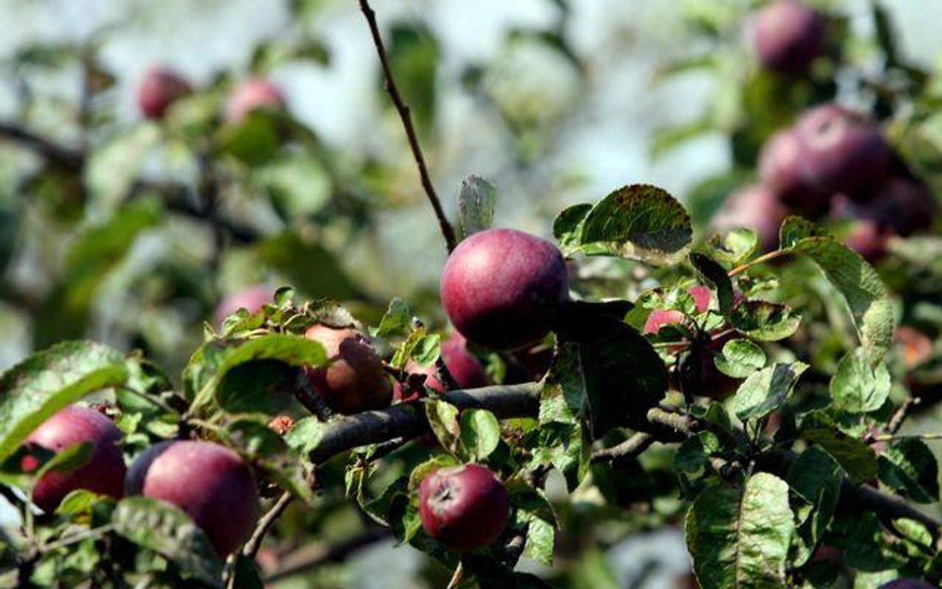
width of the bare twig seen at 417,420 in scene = 16 mm
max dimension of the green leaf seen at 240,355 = 70 mm
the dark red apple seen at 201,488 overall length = 65 mm
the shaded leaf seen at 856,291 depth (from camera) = 1351 mm
